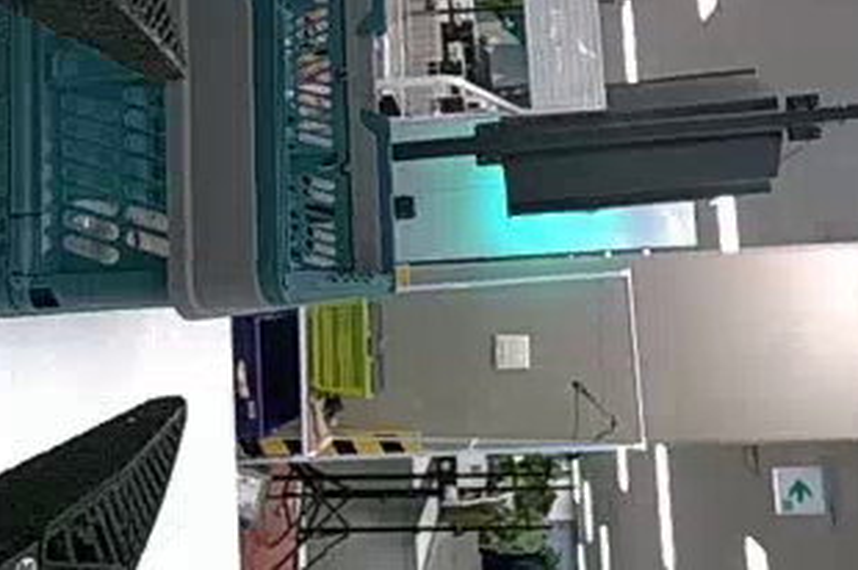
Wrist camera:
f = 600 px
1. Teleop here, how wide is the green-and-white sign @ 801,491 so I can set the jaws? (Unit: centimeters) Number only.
25.7
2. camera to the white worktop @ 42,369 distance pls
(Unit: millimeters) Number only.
451
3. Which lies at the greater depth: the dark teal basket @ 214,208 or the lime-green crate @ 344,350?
lime-green crate
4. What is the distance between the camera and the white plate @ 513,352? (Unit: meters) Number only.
2.260
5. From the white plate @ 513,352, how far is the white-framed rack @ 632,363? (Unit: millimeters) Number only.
428
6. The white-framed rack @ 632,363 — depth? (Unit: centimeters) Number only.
216.4
